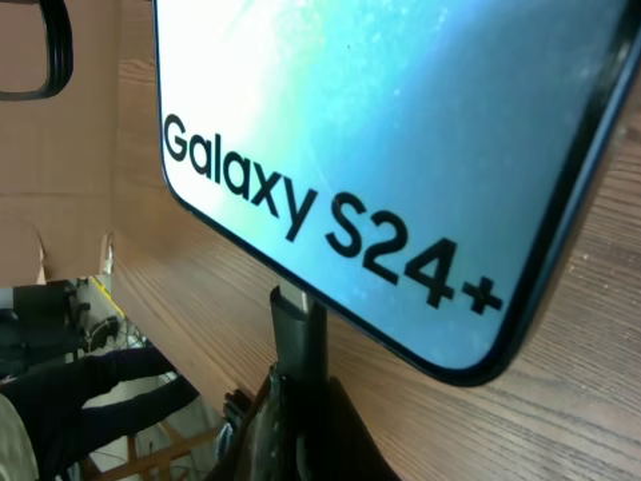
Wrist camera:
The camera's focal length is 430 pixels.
> Depth to pixel [250, 442], please. I need it in m. Round it. Reply in plain English.
It's about 0.06 m away.
> How far away does pixel [305, 311] sit from the point where this was shot (m)? Round it. Reply in plain English.
0.08 m from the camera.
> Which has the larger distance to the camera, pixel [410, 345] or pixel [597, 372]? Reply in plain English.
Pixel [597, 372], it's more distant.
> Judging from the image, how far is pixel [305, 311] from pixel [270, 34] (m)? Round it. Reply in plain English.
Roughly 0.05 m.
> How much distance separates the camera from pixel [270, 34] (m)? Round it. Reply in plain English.
Estimated at 0.07 m.
> Distance of pixel [401, 205] from the lens (m)? Round it. Reply in plain English.
Somewhere near 0.06 m.
> Let me know the depth of pixel [363, 442]. I need it in m. Round it. Reply in plain English.
The depth is 0.06 m.
